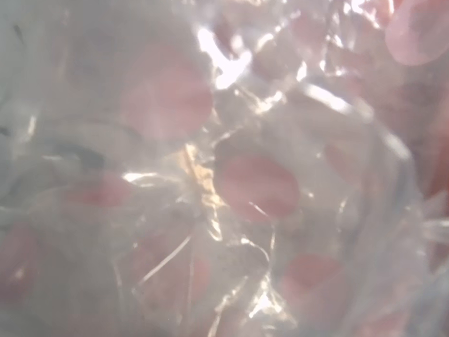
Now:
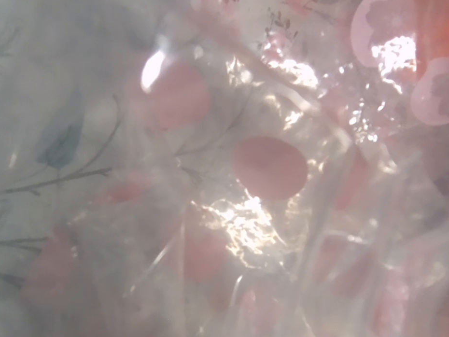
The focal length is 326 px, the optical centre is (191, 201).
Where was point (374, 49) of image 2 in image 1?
out of view
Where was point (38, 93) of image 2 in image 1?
out of view
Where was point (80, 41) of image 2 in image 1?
out of view
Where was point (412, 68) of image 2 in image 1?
out of view
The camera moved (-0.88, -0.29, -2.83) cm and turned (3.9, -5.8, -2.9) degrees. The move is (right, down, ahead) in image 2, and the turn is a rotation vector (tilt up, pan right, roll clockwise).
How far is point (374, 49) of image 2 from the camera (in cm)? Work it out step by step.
Match in image 1: out of view, so can't triangulate
Estimated depth ≈ 13.8 cm
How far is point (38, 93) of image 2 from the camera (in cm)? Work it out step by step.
Match in image 1: out of view, so can't triangulate
Estimated depth ≈ 12.2 cm
